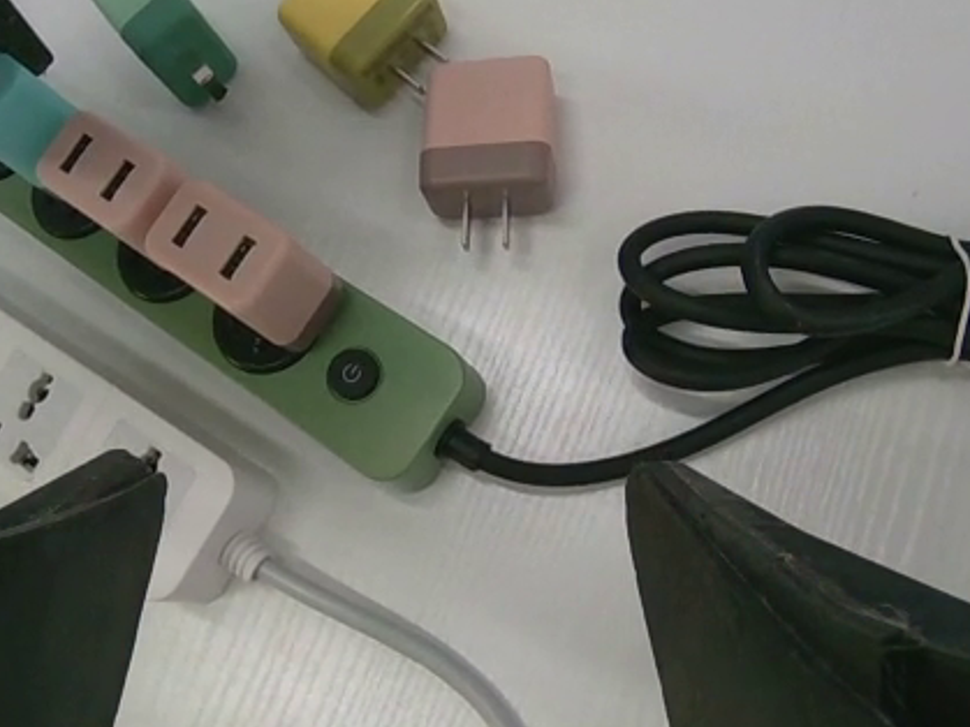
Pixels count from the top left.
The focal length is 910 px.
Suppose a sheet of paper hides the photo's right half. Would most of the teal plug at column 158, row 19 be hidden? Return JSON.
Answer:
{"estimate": "no"}
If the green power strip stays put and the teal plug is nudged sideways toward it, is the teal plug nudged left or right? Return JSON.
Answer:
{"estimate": "right"}
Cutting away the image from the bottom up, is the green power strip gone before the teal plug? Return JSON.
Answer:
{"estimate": "yes"}
